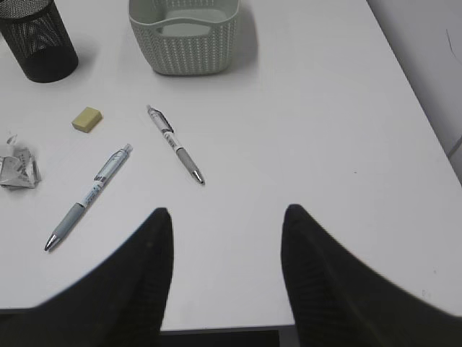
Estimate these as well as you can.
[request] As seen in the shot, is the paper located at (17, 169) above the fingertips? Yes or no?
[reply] Yes
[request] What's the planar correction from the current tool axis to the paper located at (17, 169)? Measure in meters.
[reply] Left by 0.229 meters; down by 0.099 meters
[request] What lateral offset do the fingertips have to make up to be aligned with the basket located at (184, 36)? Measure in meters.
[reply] Left by 0.049 meters
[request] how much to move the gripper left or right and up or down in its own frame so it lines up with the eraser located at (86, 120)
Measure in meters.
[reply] Left by 0.173 meters; down by 0.067 meters
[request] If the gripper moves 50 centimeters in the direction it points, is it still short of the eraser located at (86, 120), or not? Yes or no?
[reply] No
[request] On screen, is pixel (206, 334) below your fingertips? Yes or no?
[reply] Yes
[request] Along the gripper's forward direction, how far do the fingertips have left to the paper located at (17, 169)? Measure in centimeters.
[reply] 26.2 centimeters
